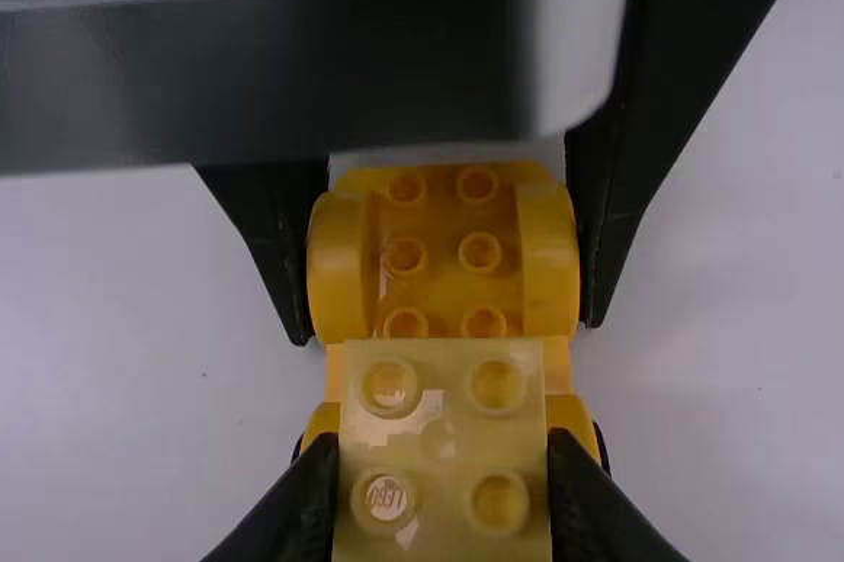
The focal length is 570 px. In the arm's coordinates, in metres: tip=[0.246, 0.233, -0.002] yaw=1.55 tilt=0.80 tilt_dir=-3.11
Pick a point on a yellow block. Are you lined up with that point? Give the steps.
Yellow block: pixel (442, 516)
Going straight down, the gripper lands at: (446, 463)
Gap right in the picture ≈ 0.000 m
Gap up in the picture ≈ -0.007 m
Picture right, in the arm's axes = (cos(yaw), sin(yaw)) = (cos(1.55), sin(1.55)) = (0.021, 1.000)
Picture up, in the arm's axes = (-sin(yaw), cos(yaw)) = (-1.000, 0.021)
Move = gap right × picture right + gap up × picture up = 0.000 × (0.021, 1.000) + (-0.007) × (-1.000, 0.021) = (0.007, 0.000) m
New position = tip + move = (0.246, 0.233) + (0.007, 0.000) = (0.253, 0.233) m
Length of the move = √(0.007² + 0.000²) = 0.007 m
Lined up (within 0.02 m)? 0.007 < 0.02, so yes
